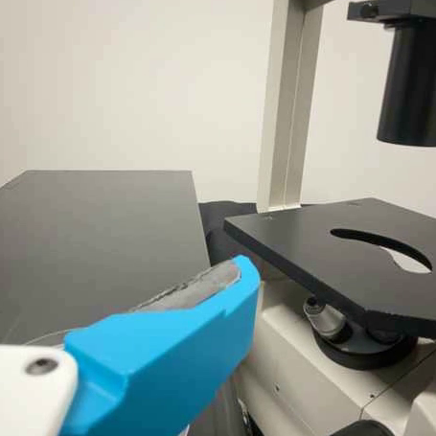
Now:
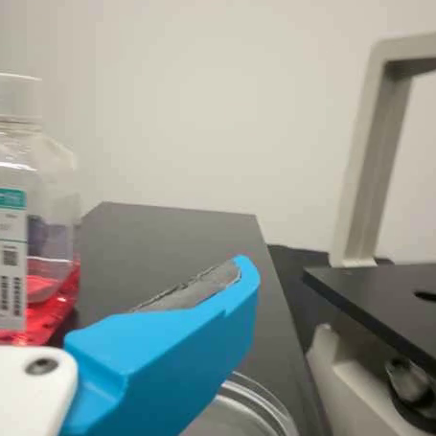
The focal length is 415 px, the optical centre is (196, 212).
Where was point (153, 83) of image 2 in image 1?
[77, 40]
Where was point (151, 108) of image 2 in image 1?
[79, 68]
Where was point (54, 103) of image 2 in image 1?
out of view
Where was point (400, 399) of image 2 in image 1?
[320, 335]
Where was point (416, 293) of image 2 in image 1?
[332, 231]
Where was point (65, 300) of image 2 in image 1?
out of view
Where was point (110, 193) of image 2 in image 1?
[45, 162]
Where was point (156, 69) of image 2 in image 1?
[78, 24]
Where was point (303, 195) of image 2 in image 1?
[245, 150]
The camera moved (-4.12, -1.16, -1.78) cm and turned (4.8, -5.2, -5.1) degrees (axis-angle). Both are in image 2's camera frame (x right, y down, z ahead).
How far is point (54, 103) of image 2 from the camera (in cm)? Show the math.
Match in image 1: out of view, so can't triangulate
Depth ≈ 99.8 cm
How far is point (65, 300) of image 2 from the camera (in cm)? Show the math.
Match in image 1: out of view, so can't triangulate
Depth ≈ 30.2 cm
